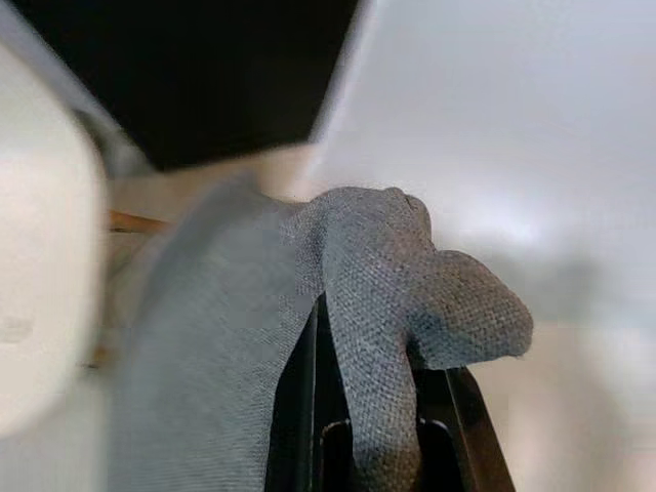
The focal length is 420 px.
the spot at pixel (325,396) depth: 71 mm
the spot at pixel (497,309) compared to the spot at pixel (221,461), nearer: the spot at pixel (497,309)
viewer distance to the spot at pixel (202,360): 142 mm
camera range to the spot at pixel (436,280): 72 mm
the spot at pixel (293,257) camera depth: 131 mm
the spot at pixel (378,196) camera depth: 107 mm
